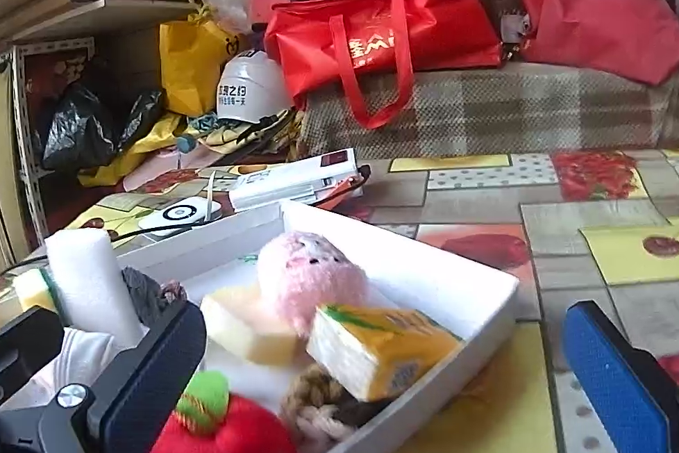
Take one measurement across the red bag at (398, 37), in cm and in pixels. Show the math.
True span ~ 36.7 cm
Edges: (285, 83), (480, 4)
Apparent span = sqrt((480 - 285)**2 + (83 - 4)**2) = 210 px
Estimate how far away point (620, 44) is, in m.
0.574
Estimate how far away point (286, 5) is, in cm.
73.1
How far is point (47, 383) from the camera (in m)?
0.157
